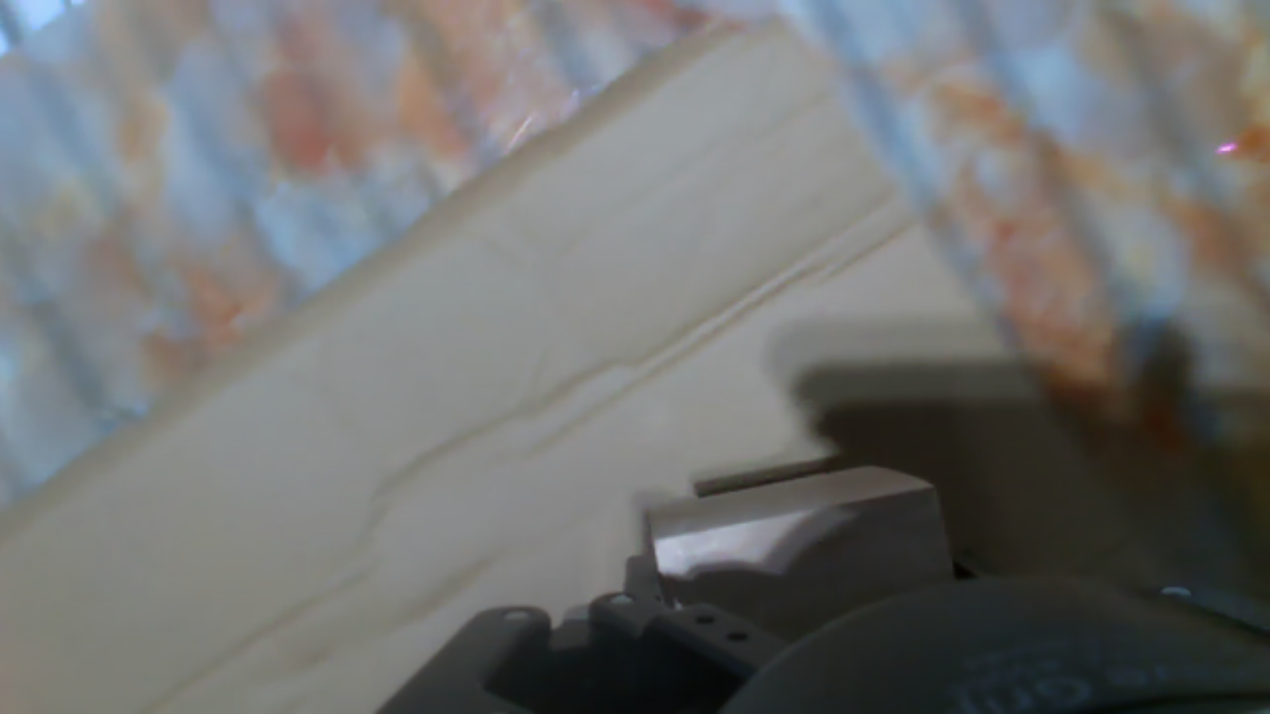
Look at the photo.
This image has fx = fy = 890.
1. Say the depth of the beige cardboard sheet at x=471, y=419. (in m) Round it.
0.34 m or so.
